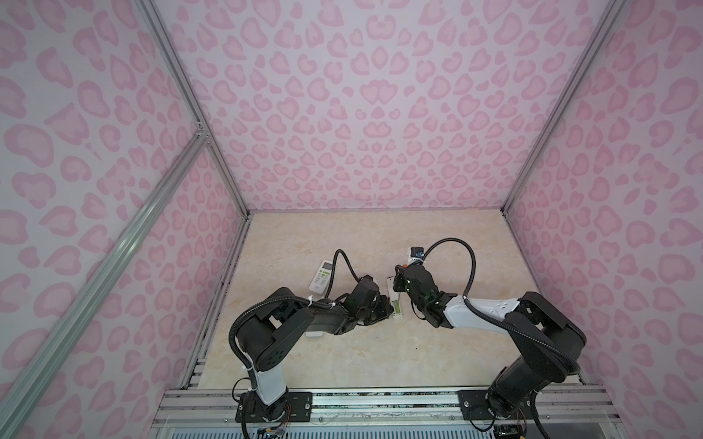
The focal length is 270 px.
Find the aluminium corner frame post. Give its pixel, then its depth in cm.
(173, 63), 77.3 cm
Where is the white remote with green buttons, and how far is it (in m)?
(323, 274), 1.001 m
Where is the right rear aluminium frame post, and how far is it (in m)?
(565, 98), 0.870 m
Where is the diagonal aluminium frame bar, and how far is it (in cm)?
(88, 294), 53.5 cm
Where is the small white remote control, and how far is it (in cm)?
(319, 334), 88.2 cm
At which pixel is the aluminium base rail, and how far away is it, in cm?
(329, 405), 76.3 cm
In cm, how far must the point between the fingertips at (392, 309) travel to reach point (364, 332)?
11.9
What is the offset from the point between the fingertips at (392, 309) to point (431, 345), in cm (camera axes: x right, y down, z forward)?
11.5, 9.8, -5.6
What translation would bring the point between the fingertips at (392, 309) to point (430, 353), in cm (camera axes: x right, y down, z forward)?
11.0, 11.7, -6.5
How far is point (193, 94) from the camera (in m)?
0.852
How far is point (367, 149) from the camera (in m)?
1.038
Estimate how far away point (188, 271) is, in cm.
89.0
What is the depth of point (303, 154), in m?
1.048
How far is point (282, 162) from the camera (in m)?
1.069
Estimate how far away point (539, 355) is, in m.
0.462
